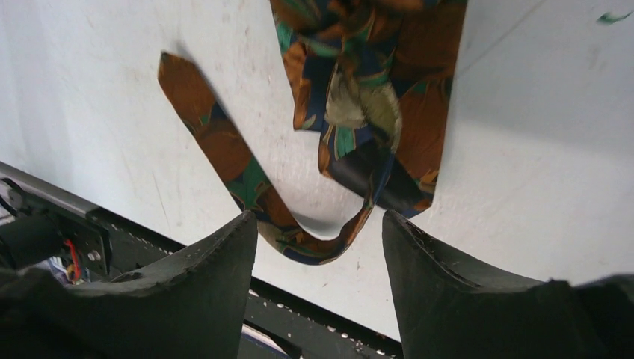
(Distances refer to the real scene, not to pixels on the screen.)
Straight-line distance, the spot at (488, 152) to the spot at (448, 324): 15.7cm.
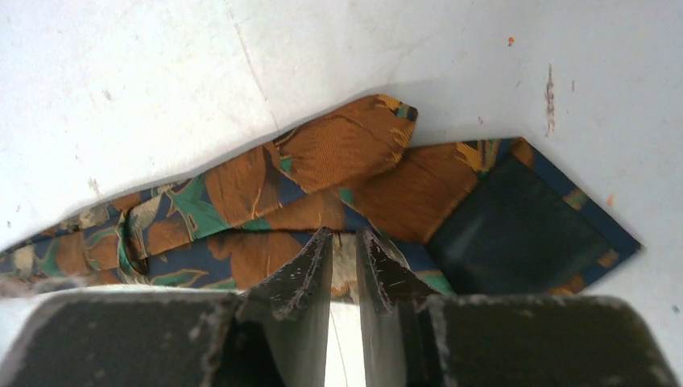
Straight-line distance, the spot at (143, 219) to the spot at (14, 201): 18.8cm.
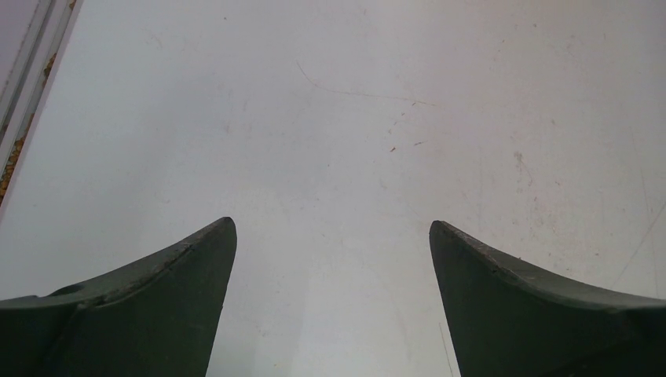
Straight-line distance, the spot at (109, 53) to the spot at (206, 302): 34.2cm.
